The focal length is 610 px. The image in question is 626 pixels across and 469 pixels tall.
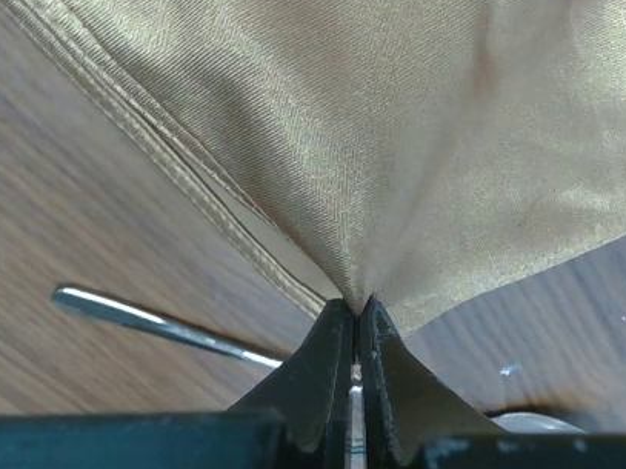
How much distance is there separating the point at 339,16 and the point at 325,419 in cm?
8.9

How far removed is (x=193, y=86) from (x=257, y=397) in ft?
0.27

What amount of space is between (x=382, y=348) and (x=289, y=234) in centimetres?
6.2

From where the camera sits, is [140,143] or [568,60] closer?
[568,60]

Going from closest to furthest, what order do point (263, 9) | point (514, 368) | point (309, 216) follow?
1. point (263, 9)
2. point (309, 216)
3. point (514, 368)

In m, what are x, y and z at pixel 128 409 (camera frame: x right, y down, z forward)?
(-0.071, 0.067, 0.238)

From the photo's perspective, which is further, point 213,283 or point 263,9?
point 213,283

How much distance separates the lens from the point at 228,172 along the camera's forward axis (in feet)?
0.51

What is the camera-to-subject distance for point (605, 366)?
0.653ft

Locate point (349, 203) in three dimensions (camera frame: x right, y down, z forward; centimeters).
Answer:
(0.9, -0.8, 14.9)

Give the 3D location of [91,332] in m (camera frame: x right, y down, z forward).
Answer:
(-0.074, 0.033, 0.210)

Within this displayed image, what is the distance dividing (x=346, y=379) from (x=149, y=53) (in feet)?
0.29

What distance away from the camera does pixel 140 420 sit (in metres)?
0.04

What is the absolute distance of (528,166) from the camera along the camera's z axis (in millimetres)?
148

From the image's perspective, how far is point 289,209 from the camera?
15.4 centimetres

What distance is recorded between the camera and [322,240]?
0.15 metres

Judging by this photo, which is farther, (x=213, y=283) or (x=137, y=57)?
(x=213, y=283)

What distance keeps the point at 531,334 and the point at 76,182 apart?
14.5 cm

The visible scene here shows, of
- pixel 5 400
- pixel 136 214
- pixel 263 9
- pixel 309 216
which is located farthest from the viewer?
pixel 5 400

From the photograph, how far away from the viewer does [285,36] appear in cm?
13.2

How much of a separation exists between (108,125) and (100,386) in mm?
114

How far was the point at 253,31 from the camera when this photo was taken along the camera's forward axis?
0.13 m

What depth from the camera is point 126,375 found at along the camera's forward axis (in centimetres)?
22.4
